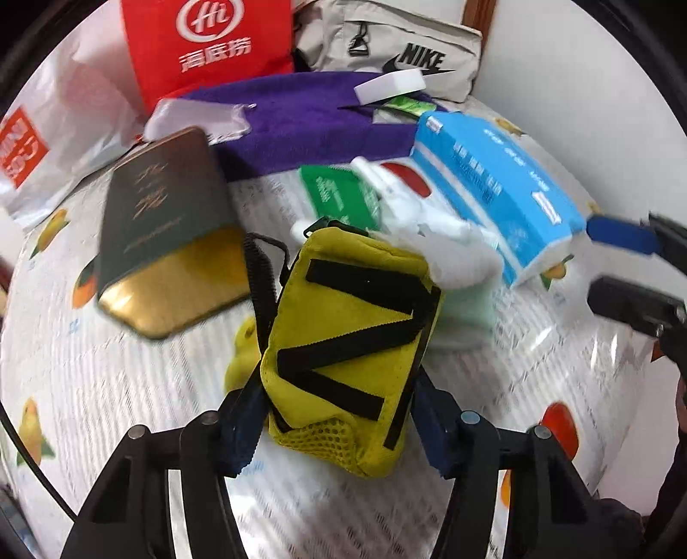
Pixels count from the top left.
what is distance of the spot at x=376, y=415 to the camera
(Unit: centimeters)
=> around 9.6 centimeters
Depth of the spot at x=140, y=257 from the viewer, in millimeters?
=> around 84 millimeters
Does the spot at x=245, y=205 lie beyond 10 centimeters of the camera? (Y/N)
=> Y
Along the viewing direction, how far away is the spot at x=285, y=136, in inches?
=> around 6.9 inches
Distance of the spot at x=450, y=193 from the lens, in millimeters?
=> around 193 millimeters
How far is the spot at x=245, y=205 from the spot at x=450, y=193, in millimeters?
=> around 164 millimeters
